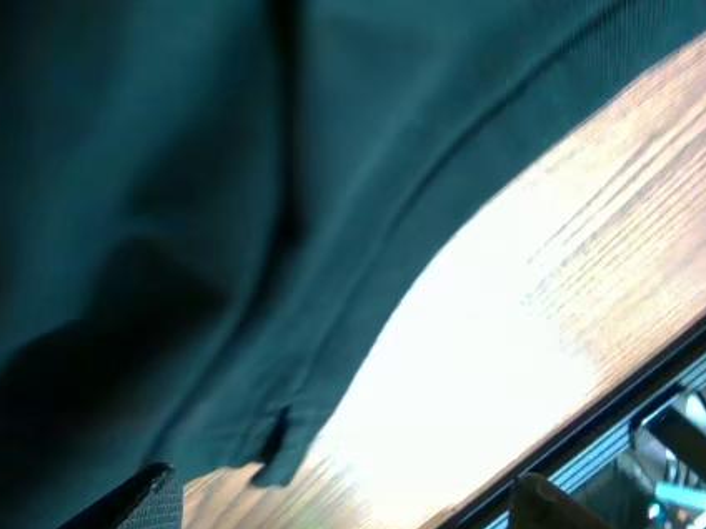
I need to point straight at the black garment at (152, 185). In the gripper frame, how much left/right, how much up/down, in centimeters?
It's 4.5 centimeters left and 4.1 centimeters up.
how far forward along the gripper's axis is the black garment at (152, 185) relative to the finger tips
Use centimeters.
About 5.5 centimeters.
